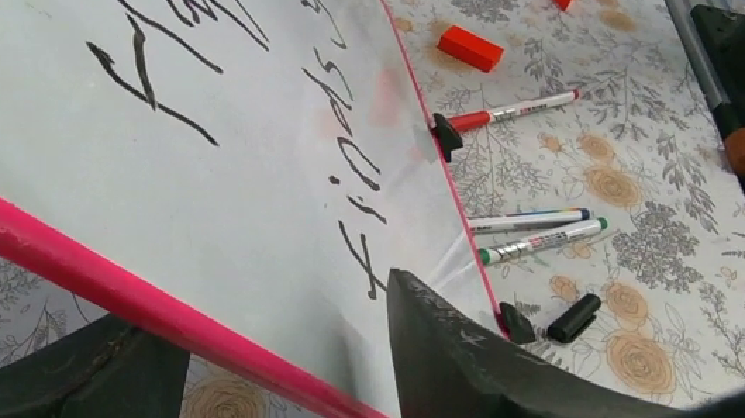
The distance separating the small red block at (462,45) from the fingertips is 42.5 centimeters.
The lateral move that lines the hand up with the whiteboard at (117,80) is 3.3 centimeters left.
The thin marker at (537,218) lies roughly 29.4 centimeters from the fingertips.
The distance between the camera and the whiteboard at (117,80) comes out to 11.9 centimeters.
